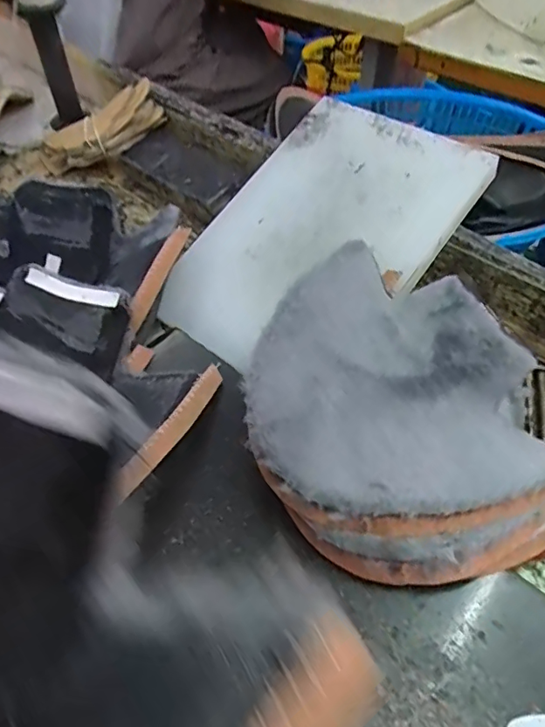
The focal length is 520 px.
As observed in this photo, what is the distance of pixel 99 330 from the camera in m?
0.41

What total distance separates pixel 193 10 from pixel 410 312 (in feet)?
3.46

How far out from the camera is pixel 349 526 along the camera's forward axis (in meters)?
0.31

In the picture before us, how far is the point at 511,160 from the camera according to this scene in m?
0.81

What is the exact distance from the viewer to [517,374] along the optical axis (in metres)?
0.38

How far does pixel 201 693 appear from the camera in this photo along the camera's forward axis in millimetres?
135

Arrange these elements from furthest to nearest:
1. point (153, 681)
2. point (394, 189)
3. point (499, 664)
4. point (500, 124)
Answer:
point (500, 124), point (394, 189), point (499, 664), point (153, 681)

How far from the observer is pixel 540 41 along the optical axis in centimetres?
105.2

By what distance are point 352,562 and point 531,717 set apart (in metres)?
0.12

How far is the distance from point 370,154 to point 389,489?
1.110 feet

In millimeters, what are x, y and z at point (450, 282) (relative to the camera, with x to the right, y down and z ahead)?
(138, -63, 404)

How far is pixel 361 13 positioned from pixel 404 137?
0.83m

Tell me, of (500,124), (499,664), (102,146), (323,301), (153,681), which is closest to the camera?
(153,681)

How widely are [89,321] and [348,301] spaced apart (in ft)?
0.66

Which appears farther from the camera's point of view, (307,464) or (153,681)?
(307,464)

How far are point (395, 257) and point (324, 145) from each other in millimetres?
158

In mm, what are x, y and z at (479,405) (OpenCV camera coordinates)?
(147, 29, 371)

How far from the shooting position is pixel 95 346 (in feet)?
1.32

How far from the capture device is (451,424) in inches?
14.01

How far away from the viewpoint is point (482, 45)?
1027mm

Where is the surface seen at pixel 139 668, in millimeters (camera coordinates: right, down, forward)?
(-36, 83, 143)

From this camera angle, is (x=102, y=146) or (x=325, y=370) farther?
(x=102, y=146)

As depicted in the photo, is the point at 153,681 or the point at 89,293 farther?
the point at 89,293
